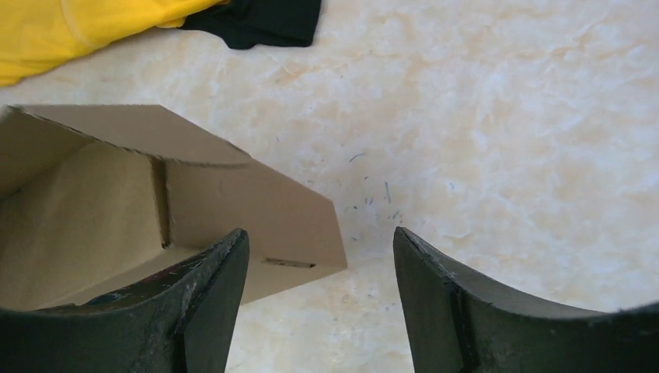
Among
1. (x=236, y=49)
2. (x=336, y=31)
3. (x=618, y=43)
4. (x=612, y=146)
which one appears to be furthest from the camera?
(x=236, y=49)

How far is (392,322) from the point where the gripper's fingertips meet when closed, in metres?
0.225

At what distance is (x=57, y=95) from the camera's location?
1.818 ft

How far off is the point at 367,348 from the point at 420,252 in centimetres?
25.9

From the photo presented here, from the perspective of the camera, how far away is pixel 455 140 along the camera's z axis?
359 mm

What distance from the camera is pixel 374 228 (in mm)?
360

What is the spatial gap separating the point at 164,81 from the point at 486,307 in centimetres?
54.2

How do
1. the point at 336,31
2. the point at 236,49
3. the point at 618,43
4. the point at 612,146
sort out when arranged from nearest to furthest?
the point at 612,146, the point at 618,43, the point at 336,31, the point at 236,49

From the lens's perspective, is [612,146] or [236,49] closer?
[612,146]

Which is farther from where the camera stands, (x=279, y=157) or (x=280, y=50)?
(x=280, y=50)

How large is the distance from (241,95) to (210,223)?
1.100 feet

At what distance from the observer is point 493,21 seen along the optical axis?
38.1 centimetres

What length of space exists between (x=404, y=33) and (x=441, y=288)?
390 millimetres

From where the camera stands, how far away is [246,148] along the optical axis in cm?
42.9

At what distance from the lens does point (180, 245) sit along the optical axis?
13.5 centimetres

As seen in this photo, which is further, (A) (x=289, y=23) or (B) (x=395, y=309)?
(A) (x=289, y=23)

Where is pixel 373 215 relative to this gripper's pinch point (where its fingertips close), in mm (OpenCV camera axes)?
(51, 9, 215)

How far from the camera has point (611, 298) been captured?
11.38 inches

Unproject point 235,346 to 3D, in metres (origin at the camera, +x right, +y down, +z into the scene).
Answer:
(-0.105, 0.174, 0.369)

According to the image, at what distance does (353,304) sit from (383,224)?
8.8 cm

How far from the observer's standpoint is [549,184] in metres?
0.324

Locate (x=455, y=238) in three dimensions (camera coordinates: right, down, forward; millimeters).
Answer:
(126, 49, 335)

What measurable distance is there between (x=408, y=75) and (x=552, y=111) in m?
0.155

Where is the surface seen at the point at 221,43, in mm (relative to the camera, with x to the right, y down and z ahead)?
(-156, -211, 484)

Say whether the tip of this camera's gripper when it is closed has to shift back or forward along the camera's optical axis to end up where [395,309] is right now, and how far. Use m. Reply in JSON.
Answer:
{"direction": "forward", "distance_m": 0.185}

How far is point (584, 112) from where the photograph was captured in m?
0.332

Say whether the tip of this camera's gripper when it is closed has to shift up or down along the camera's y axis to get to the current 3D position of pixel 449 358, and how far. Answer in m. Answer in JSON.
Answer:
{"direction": "down", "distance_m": 0.022}
